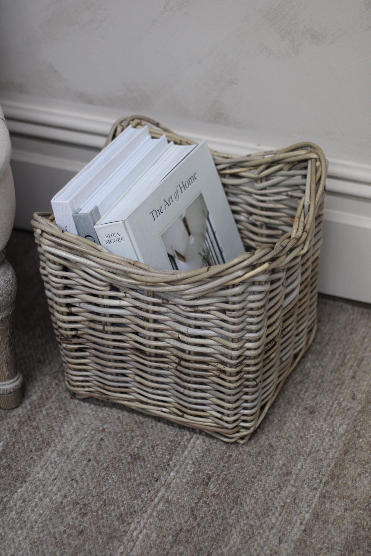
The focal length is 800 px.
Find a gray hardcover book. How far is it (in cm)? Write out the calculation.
Position in the image: (87, 223)
Opposite edges: (86, 212), (90, 241)
Size in the image = √((90 − 86)² + (241 − 212)²) = 29 px
Actual size ≈ 3.4 cm
Distance = focal length × actual size ÷ size in the image = 800 × 3.4 ÷ 29 = 93.8 cm
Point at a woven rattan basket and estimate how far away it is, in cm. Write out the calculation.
Position in the image: (201, 309)
Opposite edges: (70, 389), (321, 214)
Size in the image = √((321 − 70)² + (389 − 214)²) = 306 px
Actual size ≈ 37.1 cm
Distance = focal length × actual size ÷ size in the image = 800 × 37.1 ÷ 306 = 97.0 cm
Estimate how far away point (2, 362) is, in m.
1.030
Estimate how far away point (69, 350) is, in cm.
102.0
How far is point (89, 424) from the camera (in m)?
1.048
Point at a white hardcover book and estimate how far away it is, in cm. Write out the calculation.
Position in the image: (174, 215)
Opposite edges: (101, 240), (226, 199)
Size in the image = √((226 − 101)² + (240 − 199)²) = 132 px
Actual size ≈ 17.0 cm
Distance = focal length × actual size ÷ size in the image = 800 × 17.0 ÷ 132 = 103.0 cm
